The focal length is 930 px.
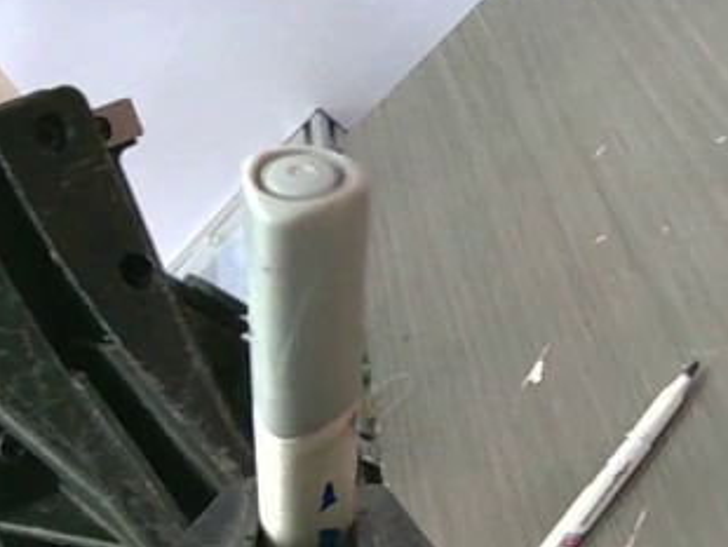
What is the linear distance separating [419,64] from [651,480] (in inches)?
15.95

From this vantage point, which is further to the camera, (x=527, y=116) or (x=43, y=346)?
(x=527, y=116)

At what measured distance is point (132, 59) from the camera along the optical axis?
725mm

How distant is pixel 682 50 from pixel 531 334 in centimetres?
15.5

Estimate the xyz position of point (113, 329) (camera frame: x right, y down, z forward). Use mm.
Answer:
(-47, 11, 170)

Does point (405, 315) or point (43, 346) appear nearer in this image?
point (43, 346)

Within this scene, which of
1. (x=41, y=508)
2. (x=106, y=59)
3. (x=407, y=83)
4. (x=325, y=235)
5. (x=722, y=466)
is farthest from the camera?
(x=106, y=59)

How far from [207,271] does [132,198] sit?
0.587m

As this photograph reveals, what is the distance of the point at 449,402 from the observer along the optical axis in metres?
0.456

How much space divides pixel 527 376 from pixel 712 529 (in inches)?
4.97

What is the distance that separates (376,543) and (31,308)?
9.4cm

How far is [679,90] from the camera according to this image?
44.8 cm

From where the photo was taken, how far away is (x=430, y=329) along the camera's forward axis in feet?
1.645

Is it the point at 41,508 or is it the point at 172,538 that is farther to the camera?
the point at 41,508

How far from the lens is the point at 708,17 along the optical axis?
462 mm

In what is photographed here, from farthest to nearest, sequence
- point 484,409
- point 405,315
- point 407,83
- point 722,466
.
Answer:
1. point 407,83
2. point 405,315
3. point 484,409
4. point 722,466

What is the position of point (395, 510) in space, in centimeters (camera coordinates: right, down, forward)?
(0.4, 3.3, 12.4)

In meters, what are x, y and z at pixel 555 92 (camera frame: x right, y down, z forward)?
(0.104, -0.097, 0.526)

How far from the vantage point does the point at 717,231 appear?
386 mm

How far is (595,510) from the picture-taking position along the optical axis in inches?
13.77

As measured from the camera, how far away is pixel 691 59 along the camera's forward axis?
45.4cm

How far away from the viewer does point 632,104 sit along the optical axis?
0.471m
